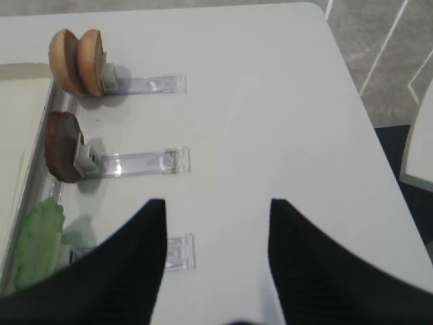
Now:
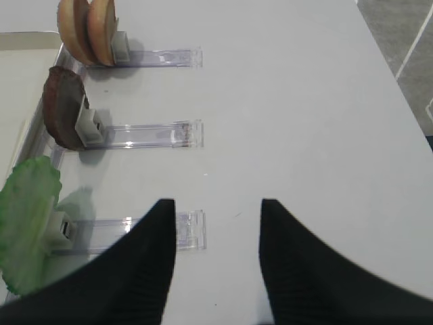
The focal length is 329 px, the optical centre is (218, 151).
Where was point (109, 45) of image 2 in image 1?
[99, 79]
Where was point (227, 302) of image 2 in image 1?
[215, 315]
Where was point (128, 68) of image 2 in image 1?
[117, 96]
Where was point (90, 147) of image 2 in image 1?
[87, 177]
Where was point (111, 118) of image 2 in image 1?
[105, 147]
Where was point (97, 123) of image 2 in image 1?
[92, 156]
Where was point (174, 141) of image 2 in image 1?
[163, 168]
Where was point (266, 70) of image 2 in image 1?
[245, 93]
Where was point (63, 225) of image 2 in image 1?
[70, 255]
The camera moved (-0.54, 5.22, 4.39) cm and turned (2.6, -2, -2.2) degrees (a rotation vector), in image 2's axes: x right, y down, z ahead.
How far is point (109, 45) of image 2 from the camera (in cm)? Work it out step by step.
Match in image 1: (99, 79)
Lens distortion: small
With the camera's turn undone = (99, 79) rotated by (-2.6, 2, 2.2) degrees = (115, 91)
Disparity in y = 91 − 45 = 46 px
Pixels from centre = 91 − 151 = -60 px
Depth = (focal length × move down − pixels from centre × move ahead) ÷ disparity = (329 × 5.22 − (-60) × 4.39) ÷ 46 = (1717.38 − (-263.4)) ÷ 46 = 1980.78 ÷ 46 = 43.1 cm
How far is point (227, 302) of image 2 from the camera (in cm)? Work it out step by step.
Match in image 1: (215, 315)
Lens distortion: small
With the camera's turn undone = (215, 315) rotated by (-2.6, 2, 2.2) degrees = (220, 334)
Disparity in y = 334 − 302 = 32 px
Pixels from centre = 334 − 151 = 183 px
Depth = (focal length × move down − pixels from centre × move ahead) ÷ disparity = (329 × 5.22 − 183 × 4.39) ÷ 32 = (1717.38 − 803.37) ÷ 32 = 914.01 ÷ 32 = 28.6 cm
